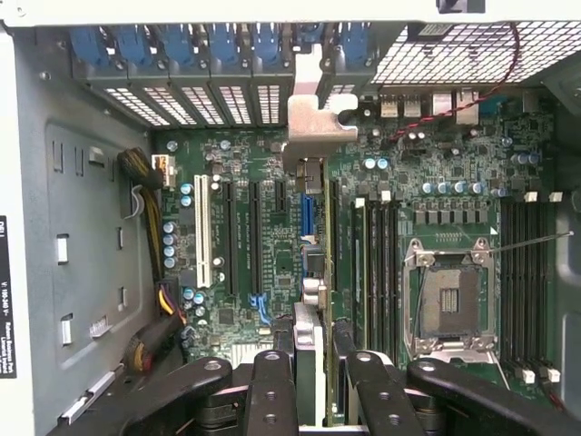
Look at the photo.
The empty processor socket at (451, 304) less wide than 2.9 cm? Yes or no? No
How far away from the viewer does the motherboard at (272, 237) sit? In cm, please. 28.6 cm from the camera.
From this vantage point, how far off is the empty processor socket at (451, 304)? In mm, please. Around 291 mm.
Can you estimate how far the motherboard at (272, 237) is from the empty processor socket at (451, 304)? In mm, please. 156 mm
